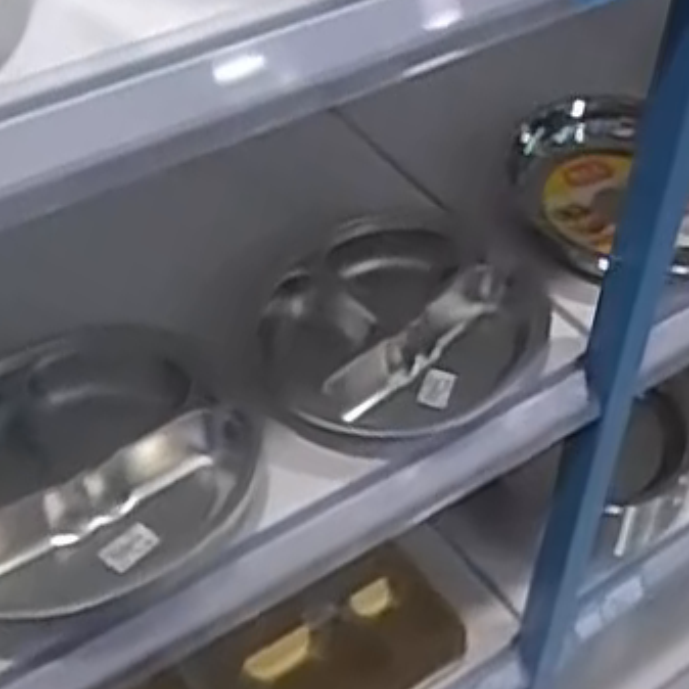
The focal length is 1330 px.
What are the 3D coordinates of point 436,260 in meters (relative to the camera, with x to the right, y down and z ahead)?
(0.068, -0.062, 0.979)

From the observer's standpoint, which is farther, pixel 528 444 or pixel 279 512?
pixel 528 444

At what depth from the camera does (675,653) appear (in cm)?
168.1

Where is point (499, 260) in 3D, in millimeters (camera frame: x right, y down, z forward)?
(113, -61, 963)

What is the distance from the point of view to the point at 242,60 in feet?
1.866

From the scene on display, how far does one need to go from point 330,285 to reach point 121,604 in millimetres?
279

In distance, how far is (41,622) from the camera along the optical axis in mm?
741

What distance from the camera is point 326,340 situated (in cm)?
93.1

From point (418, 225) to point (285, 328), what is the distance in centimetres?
13.4

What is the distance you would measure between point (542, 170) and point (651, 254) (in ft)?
0.418

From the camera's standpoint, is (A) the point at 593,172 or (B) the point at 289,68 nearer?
(B) the point at 289,68

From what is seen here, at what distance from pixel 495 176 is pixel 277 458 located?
355 millimetres

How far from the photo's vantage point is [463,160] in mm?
1086

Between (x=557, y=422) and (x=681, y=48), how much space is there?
27.3 cm

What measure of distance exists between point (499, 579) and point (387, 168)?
1.299 feet

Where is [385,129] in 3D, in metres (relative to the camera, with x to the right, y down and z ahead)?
(0.033, -0.170, 1.048)

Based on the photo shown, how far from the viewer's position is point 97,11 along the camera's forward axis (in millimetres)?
566

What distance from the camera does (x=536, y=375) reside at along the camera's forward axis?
921 millimetres

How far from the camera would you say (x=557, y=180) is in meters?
1.068

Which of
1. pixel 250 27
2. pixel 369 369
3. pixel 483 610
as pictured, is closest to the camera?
pixel 250 27

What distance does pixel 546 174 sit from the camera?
3.508 ft

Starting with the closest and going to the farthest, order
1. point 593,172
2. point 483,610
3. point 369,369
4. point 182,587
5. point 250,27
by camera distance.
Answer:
point 250,27 → point 182,587 → point 369,369 → point 593,172 → point 483,610
